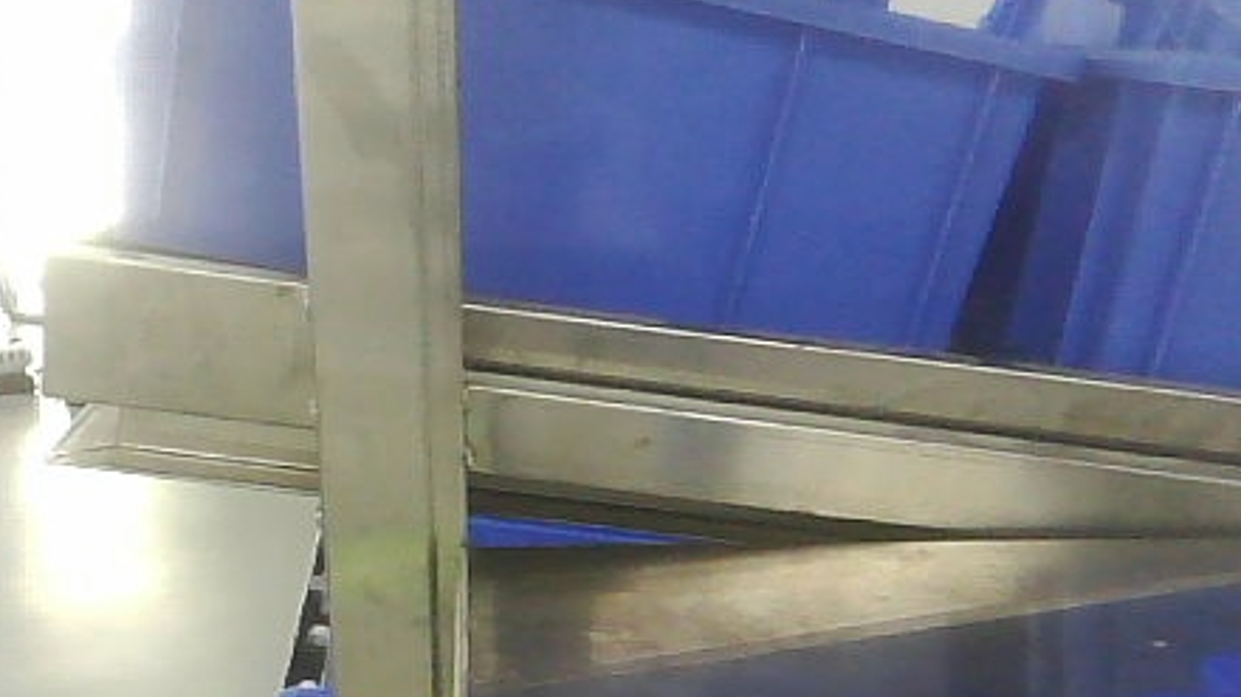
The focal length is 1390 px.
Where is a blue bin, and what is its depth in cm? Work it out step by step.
Pixel: (1191, 224)
Edge pixels: (1162, 377), (1200, 58)
Apparent size = √((1200 - 1162)² + (377 - 58)²) = 321 px
True size ≈ 15.1 cm
Depth = focal length · true size / apparent size = 1390 · 15.1 / 321 = 65.4 cm
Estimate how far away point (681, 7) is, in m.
0.657
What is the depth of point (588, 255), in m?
0.695
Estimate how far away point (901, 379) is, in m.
0.662
